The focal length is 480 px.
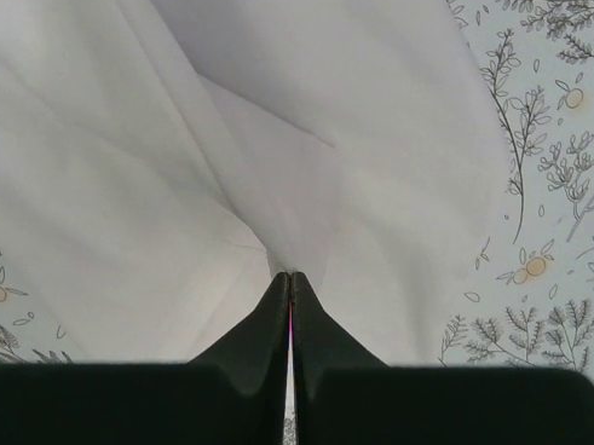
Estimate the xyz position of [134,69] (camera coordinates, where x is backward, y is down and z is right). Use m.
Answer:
(-0.188, -0.061, -0.065)

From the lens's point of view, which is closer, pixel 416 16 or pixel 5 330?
pixel 416 16

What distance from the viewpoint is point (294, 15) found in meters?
0.191

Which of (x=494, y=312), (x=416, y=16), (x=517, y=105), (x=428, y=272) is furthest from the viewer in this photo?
(x=494, y=312)

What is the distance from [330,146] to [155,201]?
85 millimetres

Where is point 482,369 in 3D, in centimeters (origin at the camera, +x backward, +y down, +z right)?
(-3.4, 1.0, 1.3)

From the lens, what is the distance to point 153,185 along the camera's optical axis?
8.43 inches

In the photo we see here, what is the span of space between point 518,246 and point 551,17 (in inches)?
4.53

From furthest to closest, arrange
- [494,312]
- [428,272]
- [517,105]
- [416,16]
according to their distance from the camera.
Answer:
[494,312] → [428,272] → [517,105] → [416,16]

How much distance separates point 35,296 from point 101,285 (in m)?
0.030

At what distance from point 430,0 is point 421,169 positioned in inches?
2.95

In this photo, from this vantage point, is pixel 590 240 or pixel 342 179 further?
pixel 590 240

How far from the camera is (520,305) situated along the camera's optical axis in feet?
0.908

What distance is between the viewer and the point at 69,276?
0.226 m

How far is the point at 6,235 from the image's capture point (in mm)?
211

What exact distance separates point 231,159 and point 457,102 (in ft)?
0.347

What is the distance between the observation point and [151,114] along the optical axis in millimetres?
196

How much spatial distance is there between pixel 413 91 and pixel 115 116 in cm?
12.9

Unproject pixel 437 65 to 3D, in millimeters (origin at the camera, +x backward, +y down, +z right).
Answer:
(-207, -68, 61)

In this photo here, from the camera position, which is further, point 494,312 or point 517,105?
point 494,312

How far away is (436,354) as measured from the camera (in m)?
0.285

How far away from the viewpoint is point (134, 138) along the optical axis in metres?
0.201

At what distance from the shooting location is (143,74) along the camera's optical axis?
189mm
